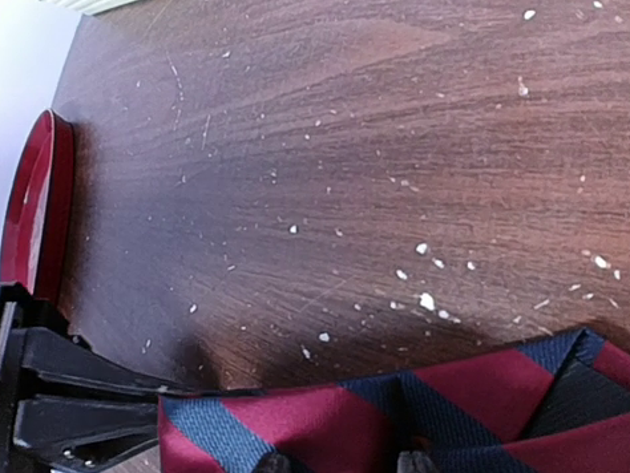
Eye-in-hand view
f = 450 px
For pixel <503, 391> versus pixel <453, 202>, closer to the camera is pixel <503, 391>.
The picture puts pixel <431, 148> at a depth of 13.1 centimeters.
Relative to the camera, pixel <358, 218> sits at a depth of 14.6 centimeters.
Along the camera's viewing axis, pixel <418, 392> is 11.2 centimeters out.
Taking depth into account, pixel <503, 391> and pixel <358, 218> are 7.2 centimeters apart.
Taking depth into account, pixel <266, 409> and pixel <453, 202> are 7.5 centimeters apart.
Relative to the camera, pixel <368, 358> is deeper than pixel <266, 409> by 3.6 centimeters.
